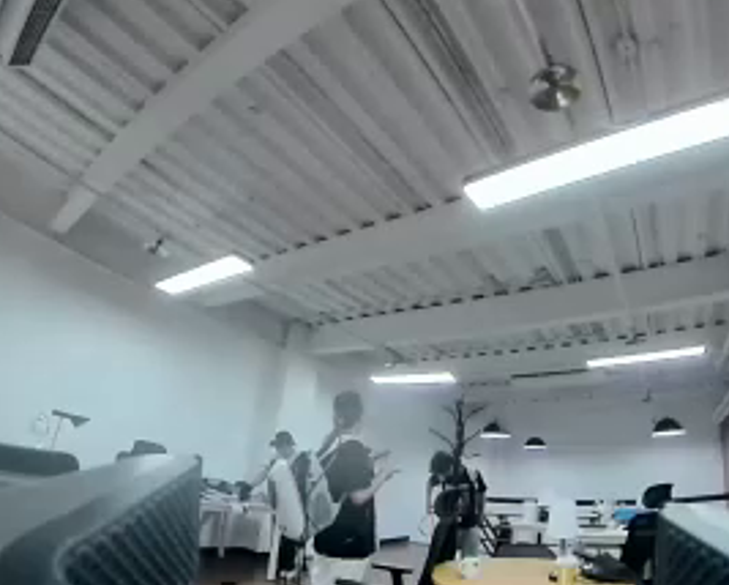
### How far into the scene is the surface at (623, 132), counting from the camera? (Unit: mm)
Depth: 1238 mm.

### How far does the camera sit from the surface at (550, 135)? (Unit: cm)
I'd say 205.4 cm.

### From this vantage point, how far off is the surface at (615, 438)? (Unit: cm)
Its depth is about 454.7 cm.

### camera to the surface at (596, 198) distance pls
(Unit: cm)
Somewhere near 210.2 cm.

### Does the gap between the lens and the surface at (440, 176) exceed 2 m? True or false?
True.

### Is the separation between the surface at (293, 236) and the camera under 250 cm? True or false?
False.

